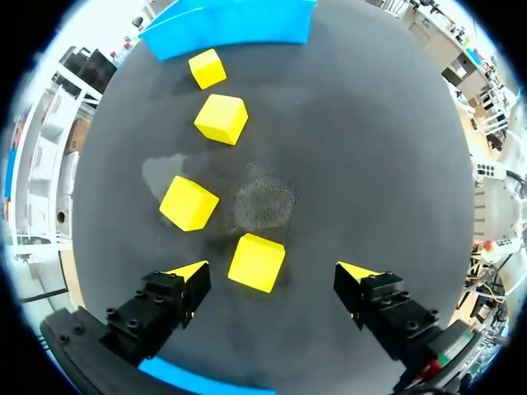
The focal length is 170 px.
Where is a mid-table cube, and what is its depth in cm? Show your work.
Pixel: (256, 263)
Endpoints: (234, 254), (279, 270)
Size in pixels = √((279 - 234)² + (270 - 254)²) = 48 px
Actual size ≈ 3.1 cm
Distance = focal length × actual size / size in pixels = 170 × 3.1 / 48 = 11.0 cm
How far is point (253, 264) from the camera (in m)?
0.107
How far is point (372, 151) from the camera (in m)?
0.138
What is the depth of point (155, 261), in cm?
13.8
